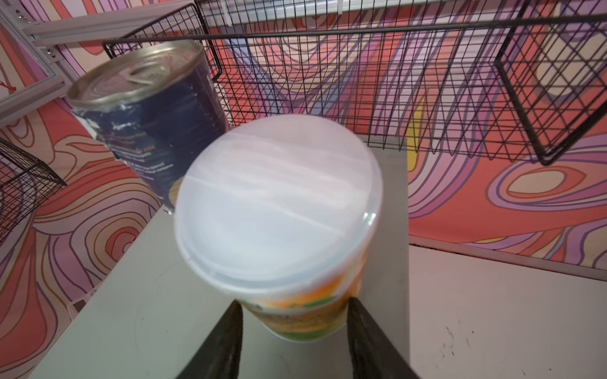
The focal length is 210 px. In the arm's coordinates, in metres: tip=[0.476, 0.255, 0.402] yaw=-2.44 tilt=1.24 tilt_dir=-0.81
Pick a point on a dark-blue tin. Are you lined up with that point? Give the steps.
Dark-blue tin: at (148, 115)
Where the gripper would land if it went straight down: (289, 310)
Offset right in the picture ≈ -0.063 m
Offset up in the picture ≈ 0.070 m
Picture right, in the arm's axes = (cos(yaw), sin(yaw)) = (cos(-2.44), sin(-2.44)) = (-0.764, -0.645)
Picture up, in the arm's axes = (-sin(yaw), cos(yaw)) = (0.645, -0.764)
Move = offset right * picture right + offset up * picture up = -0.063 * (-0.764, -0.645) + 0.070 * (0.645, -0.764) = (0.093, -0.013) m
Goal = tip + move = (0.476, 0.255) + (0.093, -0.013) = (0.569, 0.242) m
Distance to move = sqrt(0.093^2 + (-0.013)^2) = 0.094 m
Lined up (within 0.02 m)? 0.094 >= 0.02, so no
